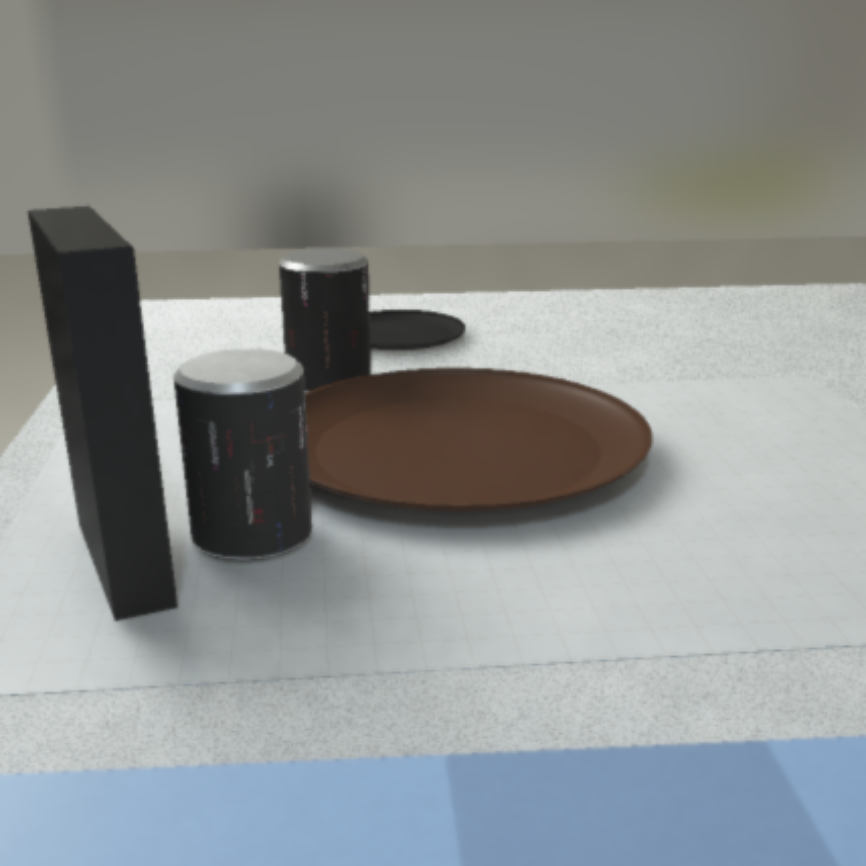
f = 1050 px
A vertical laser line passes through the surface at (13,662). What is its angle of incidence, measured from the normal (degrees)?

0

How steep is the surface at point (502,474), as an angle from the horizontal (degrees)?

0

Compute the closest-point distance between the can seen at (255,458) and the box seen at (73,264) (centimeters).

2.5

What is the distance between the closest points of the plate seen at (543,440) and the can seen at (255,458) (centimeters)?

1.5

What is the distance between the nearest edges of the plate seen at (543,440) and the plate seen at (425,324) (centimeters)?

10.9

